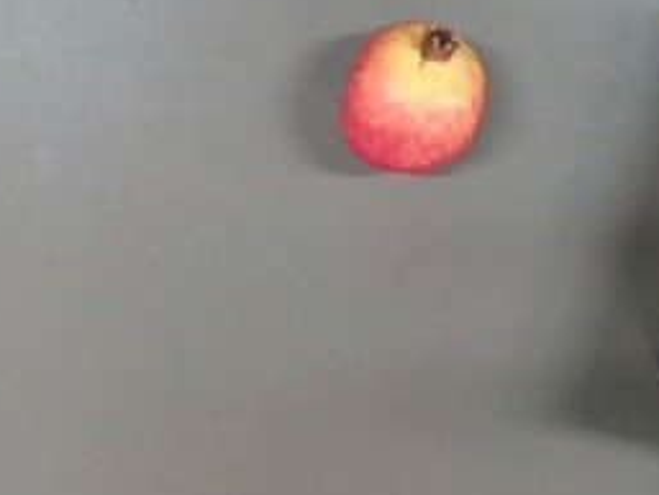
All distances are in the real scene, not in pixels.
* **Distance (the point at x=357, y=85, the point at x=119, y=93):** 14.6 cm
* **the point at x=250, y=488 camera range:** 60.8 cm
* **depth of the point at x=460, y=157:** 58.5 cm
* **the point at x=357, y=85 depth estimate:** 51.8 cm
